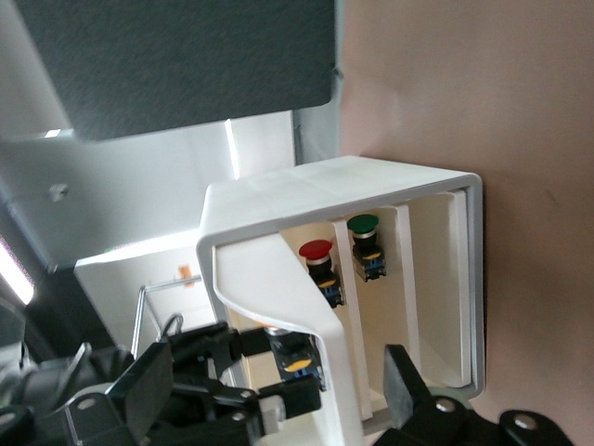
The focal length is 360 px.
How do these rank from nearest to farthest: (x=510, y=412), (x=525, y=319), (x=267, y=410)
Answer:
(x=510, y=412)
(x=267, y=410)
(x=525, y=319)

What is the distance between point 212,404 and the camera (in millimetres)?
221

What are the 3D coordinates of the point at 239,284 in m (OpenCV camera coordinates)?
(-0.039, 0.037, 0.233)

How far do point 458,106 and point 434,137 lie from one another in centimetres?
5.9

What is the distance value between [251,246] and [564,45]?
279mm

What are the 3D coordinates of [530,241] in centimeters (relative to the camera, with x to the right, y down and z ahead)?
(21.0, 1.3, 32.5)

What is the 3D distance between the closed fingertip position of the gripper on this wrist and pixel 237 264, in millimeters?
116

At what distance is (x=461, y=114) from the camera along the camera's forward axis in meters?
0.38

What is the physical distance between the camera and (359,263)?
1.459 feet

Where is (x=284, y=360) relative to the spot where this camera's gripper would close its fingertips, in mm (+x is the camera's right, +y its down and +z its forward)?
(0, 30, 85)

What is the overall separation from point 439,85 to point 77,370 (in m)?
0.46

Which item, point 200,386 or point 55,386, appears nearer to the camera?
point 200,386

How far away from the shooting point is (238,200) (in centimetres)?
43.7

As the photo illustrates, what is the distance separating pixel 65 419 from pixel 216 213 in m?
0.30

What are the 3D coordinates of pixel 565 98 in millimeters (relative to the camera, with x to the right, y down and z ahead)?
(198, -95, 266)

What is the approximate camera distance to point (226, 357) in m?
0.30

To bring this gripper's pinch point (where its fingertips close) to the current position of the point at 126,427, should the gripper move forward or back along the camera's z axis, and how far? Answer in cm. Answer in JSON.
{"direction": "back", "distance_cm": 7.5}

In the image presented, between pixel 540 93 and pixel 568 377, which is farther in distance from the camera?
pixel 568 377

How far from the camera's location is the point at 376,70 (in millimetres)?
552

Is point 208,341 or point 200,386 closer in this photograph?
point 200,386

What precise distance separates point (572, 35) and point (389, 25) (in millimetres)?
284

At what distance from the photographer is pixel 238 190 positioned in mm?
509

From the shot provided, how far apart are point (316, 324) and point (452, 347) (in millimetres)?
346

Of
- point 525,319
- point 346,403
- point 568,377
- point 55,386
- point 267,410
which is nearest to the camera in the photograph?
point 346,403

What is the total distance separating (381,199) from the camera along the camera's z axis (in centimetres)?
34.1

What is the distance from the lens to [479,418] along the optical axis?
105mm

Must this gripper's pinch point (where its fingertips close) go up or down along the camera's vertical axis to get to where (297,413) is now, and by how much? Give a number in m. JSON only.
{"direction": "down", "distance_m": 0.060}
